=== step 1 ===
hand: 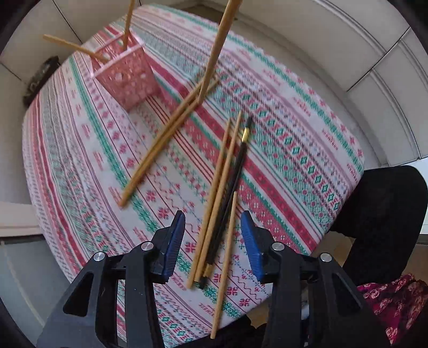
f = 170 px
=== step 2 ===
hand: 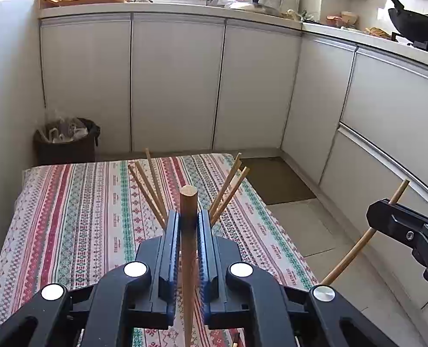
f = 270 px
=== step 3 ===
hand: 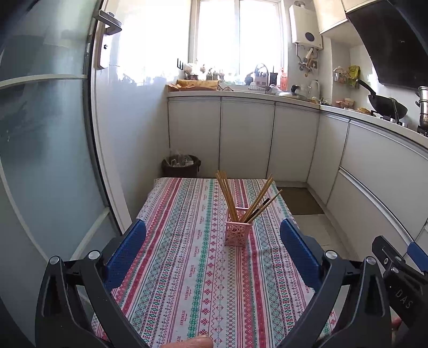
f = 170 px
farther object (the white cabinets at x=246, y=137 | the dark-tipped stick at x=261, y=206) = The white cabinets
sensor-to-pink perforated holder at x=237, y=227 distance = 445mm
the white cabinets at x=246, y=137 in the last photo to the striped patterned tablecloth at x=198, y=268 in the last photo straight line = 1024mm
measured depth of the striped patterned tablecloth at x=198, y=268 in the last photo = 401mm
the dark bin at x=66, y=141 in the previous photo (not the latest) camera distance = 855mm
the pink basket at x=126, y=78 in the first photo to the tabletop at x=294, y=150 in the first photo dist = 246mm
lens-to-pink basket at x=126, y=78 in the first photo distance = 158mm
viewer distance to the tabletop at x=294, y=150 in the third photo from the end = 212mm
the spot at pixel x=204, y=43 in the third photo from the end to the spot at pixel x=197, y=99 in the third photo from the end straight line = 151mm
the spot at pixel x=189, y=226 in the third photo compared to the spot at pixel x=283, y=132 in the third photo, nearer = The spot at pixel x=189, y=226 in the third photo
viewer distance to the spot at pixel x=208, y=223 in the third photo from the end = 199mm
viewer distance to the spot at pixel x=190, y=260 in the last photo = 423mm
